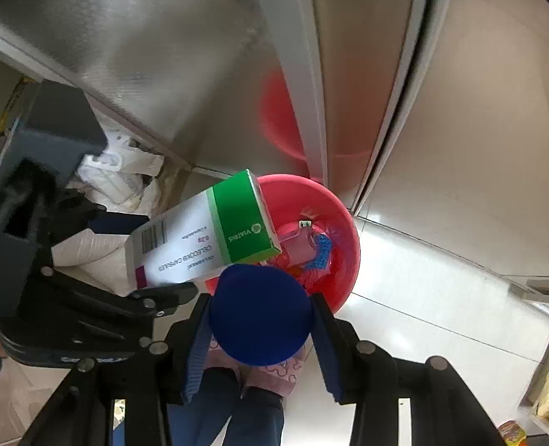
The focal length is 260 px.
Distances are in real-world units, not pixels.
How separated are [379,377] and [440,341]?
0.634 m

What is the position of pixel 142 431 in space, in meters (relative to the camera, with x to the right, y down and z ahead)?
(-0.031, 0.049, 0.037)

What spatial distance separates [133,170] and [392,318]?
65.4 centimetres

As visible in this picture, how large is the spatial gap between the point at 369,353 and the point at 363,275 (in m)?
0.514

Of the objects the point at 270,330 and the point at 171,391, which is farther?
the point at 270,330

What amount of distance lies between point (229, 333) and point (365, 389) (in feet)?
0.203

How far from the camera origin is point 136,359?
2.49 inches

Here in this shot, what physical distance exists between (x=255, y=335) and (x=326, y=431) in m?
0.652

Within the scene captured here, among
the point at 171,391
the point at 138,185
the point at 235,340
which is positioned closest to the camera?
the point at 171,391

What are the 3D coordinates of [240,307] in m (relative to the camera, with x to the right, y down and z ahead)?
(-0.014, 0.036, 0.101)

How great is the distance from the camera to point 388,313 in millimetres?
519

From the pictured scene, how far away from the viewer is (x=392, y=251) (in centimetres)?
53.6

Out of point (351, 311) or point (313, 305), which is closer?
point (313, 305)

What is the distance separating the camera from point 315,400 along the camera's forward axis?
1.652 feet

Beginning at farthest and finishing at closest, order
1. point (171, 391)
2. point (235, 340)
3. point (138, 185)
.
point (138, 185), point (235, 340), point (171, 391)

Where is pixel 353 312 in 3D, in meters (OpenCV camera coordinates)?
(0.187, 0.207, 0.537)

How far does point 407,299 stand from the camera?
0.515m

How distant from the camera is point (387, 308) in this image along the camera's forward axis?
52.2cm

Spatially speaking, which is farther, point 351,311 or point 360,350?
point 351,311

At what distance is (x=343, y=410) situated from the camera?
48.9cm

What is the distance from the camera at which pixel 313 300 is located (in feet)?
0.346

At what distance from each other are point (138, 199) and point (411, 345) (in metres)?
0.724

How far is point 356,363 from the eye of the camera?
6.9cm
